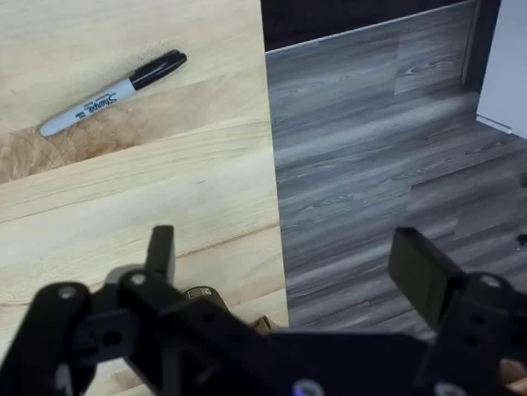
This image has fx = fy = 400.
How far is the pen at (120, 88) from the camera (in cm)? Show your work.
True size ≈ 13.8 cm
Edge pixels: (39, 134), (184, 54)
Size in pixels = sqrt((184 - 39)^2 + (134 - 54)^2) = 166 px
Depth = focal length * true size / size in pixels = 400 * 13.8 / 166 = 33.3 cm
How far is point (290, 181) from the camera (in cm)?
160.4
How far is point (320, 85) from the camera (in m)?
1.417
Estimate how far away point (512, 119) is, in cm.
153.0
